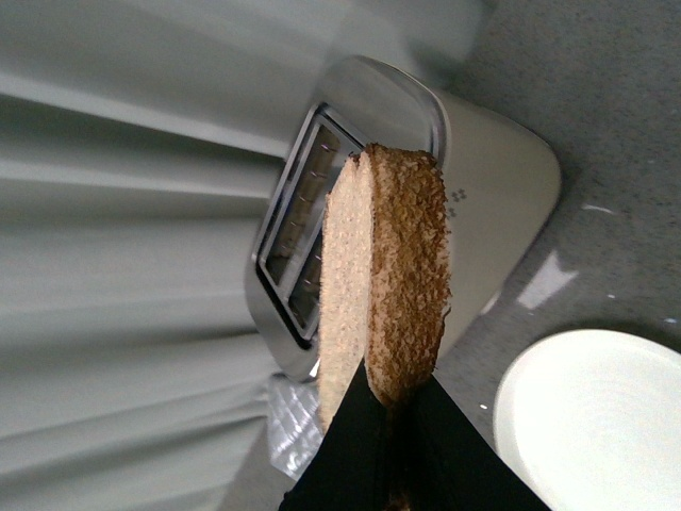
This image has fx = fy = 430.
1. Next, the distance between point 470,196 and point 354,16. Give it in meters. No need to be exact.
Straight line: 0.22 meters.
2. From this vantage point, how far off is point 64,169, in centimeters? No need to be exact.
34 centimeters or so.
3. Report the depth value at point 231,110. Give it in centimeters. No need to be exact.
It's about 40 centimeters away.
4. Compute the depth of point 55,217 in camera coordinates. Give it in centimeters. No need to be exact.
37 centimeters or so.
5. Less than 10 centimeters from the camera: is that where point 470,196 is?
No
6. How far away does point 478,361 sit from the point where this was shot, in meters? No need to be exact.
Approximately 0.42 meters.
